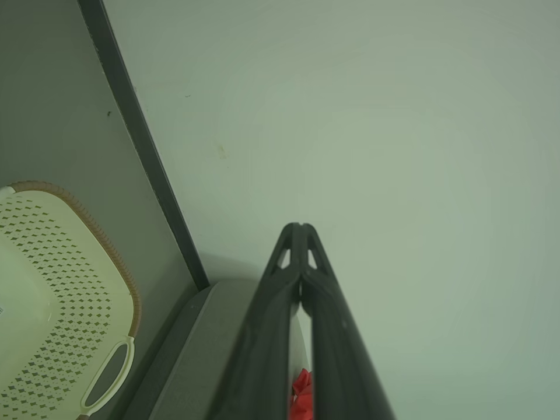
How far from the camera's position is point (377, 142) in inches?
22.51

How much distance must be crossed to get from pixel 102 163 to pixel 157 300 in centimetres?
35.6

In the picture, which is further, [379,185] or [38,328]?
[379,185]

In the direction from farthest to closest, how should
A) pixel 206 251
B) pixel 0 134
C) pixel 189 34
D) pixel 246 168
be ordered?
1. pixel 206 251
2. pixel 246 168
3. pixel 189 34
4. pixel 0 134

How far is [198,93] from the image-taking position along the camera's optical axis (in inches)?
23.52

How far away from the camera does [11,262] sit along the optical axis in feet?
1.342

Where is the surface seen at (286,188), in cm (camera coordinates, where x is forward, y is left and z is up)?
(67.5, -1.7, 5.0)

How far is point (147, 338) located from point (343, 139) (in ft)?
2.157

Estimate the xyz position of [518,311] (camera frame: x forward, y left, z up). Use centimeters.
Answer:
(65.2, -59.7, -25.3)

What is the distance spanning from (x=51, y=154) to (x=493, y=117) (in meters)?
0.791

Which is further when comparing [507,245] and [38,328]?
[507,245]

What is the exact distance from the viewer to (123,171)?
0.645 metres

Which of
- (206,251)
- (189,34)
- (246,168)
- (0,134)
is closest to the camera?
(0,134)

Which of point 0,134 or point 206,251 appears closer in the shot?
point 0,134

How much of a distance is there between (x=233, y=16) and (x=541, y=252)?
78.7 centimetres

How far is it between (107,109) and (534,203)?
88.9 cm

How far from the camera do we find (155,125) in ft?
2.100

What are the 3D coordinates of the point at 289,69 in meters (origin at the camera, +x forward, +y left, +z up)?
(0.556, -0.020, 0.272)

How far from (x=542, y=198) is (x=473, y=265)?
0.199m

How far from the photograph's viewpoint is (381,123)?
0.556m

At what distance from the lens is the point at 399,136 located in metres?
0.557

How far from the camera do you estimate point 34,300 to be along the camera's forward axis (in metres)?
0.444

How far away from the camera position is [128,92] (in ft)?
2.030
